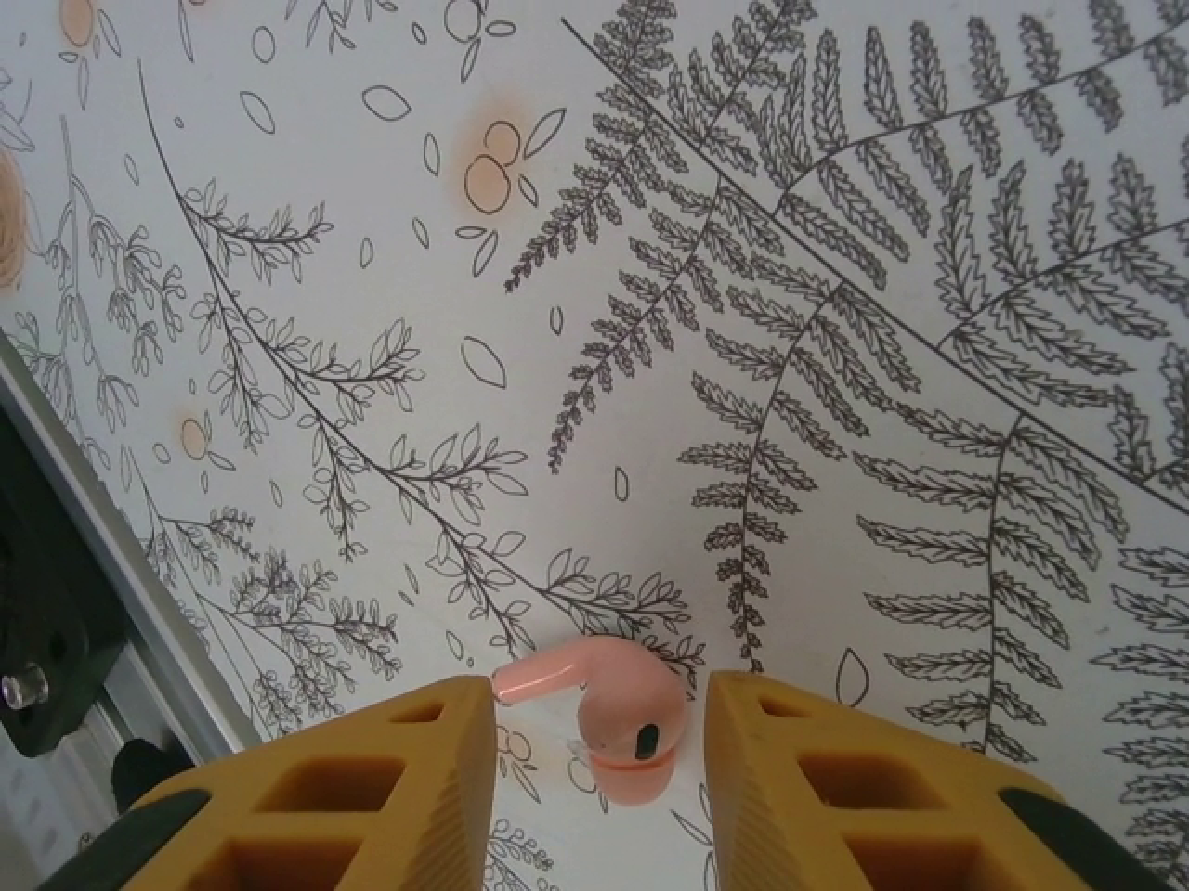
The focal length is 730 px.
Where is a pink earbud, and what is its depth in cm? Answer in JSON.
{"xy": [634, 700], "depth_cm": 9.9}
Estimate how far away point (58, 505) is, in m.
0.194
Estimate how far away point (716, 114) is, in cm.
9.2
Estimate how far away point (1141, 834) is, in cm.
8.1
